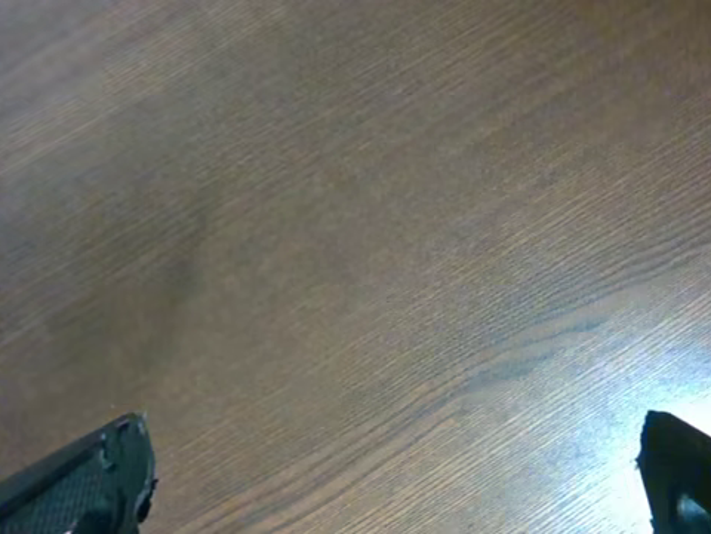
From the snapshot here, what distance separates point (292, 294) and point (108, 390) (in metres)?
0.121

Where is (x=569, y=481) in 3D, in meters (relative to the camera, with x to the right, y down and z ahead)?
(0.122, 0.122, 0.267)

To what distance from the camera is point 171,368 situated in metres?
0.290

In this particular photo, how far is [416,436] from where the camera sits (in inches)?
10.85

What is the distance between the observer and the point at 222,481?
0.279 metres

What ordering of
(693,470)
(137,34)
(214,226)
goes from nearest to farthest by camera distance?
1. (693,470)
2. (214,226)
3. (137,34)

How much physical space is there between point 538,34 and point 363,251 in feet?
0.608

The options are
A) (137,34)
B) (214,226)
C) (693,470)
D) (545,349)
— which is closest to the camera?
(693,470)

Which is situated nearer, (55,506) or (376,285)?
(55,506)

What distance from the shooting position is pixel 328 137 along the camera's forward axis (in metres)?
0.306

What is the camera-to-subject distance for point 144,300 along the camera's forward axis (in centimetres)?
29.7

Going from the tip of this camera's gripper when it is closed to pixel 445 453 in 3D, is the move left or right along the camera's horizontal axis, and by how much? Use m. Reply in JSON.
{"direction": "right", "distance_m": 0.047}

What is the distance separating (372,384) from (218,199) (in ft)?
0.485

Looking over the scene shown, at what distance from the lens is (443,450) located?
274mm

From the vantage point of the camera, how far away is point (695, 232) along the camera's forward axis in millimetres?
284

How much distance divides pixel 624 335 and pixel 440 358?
0.111 metres

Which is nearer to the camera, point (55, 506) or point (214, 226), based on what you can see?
point (55, 506)

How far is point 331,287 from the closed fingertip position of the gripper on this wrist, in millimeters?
199

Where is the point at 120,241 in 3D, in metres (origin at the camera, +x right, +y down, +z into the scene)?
(-0.144, -0.016, 0.304)

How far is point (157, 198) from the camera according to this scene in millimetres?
306

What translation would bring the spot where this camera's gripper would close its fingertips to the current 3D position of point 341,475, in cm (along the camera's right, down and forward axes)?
(-1.3, 8.4, 18.0)

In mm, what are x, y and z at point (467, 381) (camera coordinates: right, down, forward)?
(66, 67, 278)

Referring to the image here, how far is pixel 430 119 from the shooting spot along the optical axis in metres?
0.304

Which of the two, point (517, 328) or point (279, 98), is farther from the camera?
point (279, 98)

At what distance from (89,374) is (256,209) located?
0.455 ft

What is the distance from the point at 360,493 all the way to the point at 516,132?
0.237m

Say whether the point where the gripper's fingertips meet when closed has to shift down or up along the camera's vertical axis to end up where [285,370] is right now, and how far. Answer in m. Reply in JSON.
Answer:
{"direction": "down", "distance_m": 0.026}
